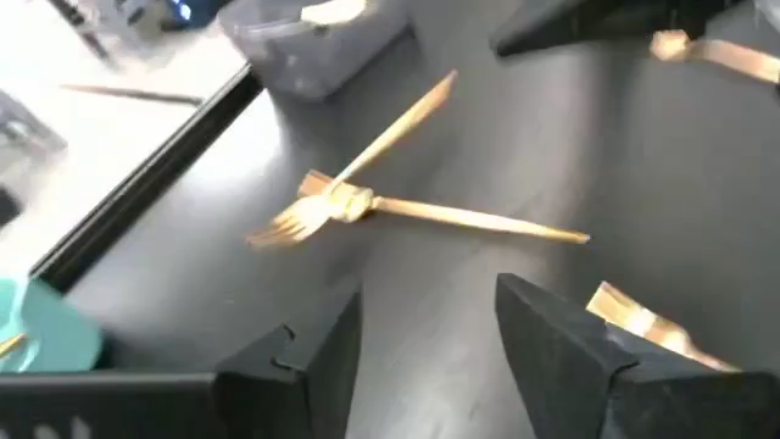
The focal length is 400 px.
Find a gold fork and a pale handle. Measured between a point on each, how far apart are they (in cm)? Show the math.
Gold fork: at (301, 218), depth ≈ 32.8 cm
Pale handle: at (451, 215), depth ≈ 28.8 cm
Offset in the image plane ≈ 11.8 cm
Depth offset = 32.8 - 28.8 = 4.0 cm
Straight-line distance = sqrt(offset in the image plane^2 + depth offset^2) = sqrt(11.8^2 + 4.0^2) = 12.5 cm
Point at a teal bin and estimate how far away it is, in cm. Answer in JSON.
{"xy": [57, 346], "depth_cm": 25.5}
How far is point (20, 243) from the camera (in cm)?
187.6
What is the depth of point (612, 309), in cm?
21.7
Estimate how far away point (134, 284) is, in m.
0.333
